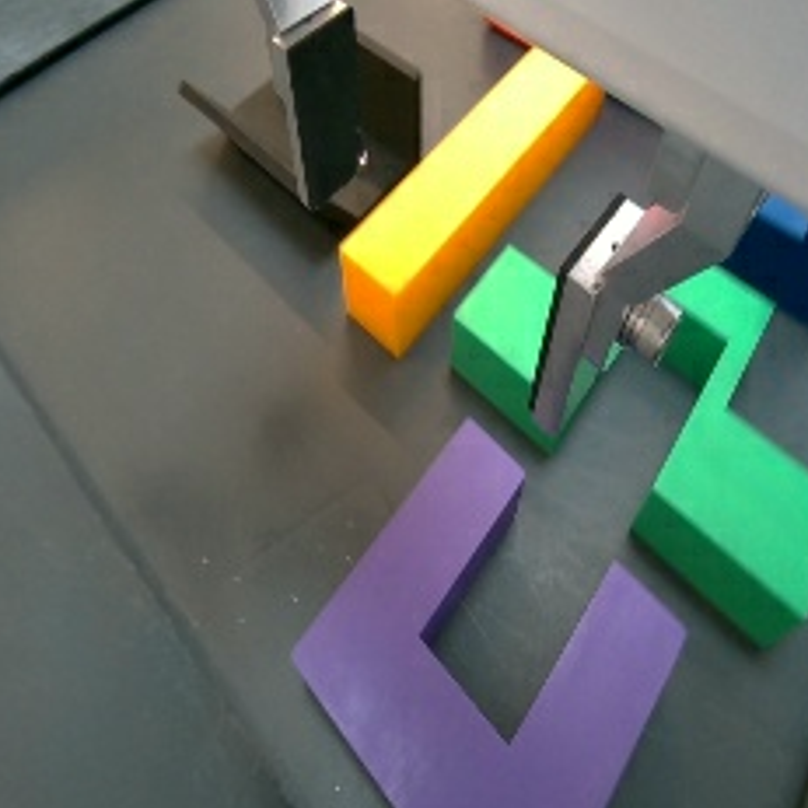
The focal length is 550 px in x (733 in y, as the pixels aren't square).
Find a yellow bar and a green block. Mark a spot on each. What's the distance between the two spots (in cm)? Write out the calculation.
Yellow bar: pixel (404, 264), depth: about 25.7 cm
Green block: pixel (498, 330), depth: about 24.8 cm
Gap across the image: about 4.9 cm
Depth gap = 25.7 - 24.8 = 0.9 cm
Distance = sqrt(gap across the image^2 + depth gap^2) = sqrt(4.9^2 + 0.9^2) = 5.0 cm
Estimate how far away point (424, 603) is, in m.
0.197
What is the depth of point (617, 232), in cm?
11.7
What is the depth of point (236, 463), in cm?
25.7
